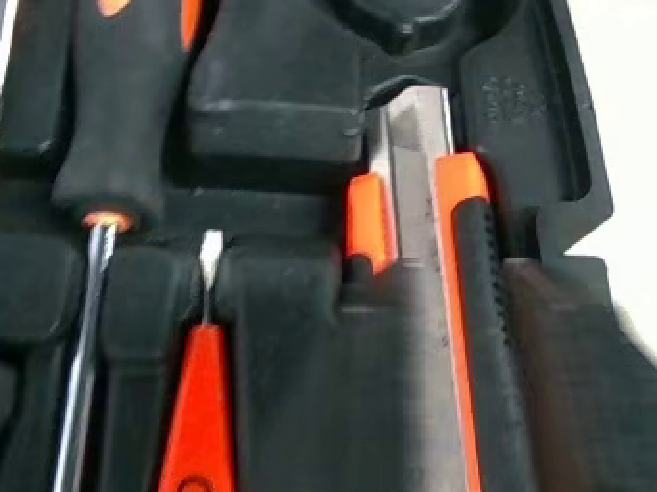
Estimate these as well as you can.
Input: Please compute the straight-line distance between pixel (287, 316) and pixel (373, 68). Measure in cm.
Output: 6.2
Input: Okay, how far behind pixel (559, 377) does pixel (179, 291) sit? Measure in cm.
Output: 5.7
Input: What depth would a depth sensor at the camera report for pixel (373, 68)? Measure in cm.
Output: 16.6
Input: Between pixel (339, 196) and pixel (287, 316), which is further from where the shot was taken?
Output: pixel (339, 196)
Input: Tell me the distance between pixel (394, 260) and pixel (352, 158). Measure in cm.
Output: 3.1
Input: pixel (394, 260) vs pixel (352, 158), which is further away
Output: pixel (352, 158)
